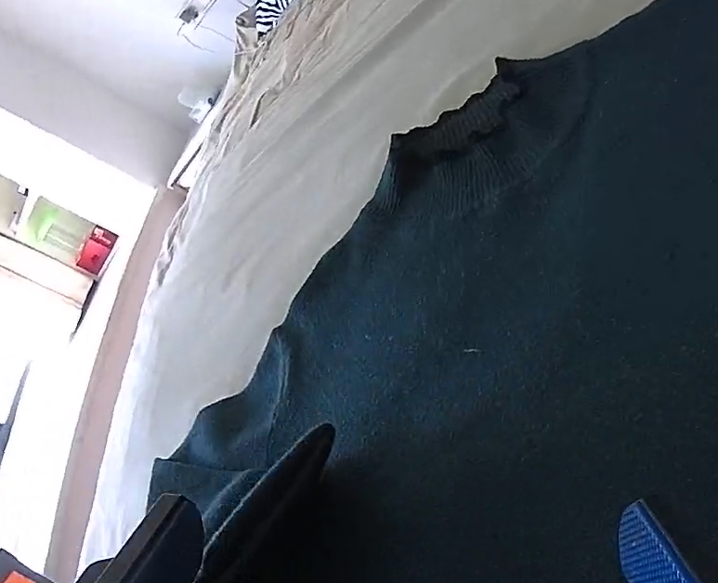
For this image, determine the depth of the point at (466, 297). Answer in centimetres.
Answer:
About 27.3 centimetres from the camera.
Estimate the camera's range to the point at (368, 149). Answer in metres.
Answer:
0.493 metres or so.
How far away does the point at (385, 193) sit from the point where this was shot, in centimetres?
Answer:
38.8 centimetres.
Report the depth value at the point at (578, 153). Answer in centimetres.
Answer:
Around 25.4 centimetres.
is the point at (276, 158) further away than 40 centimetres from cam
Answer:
Yes.
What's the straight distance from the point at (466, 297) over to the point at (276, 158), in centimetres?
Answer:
Looks like 49.4 centimetres.
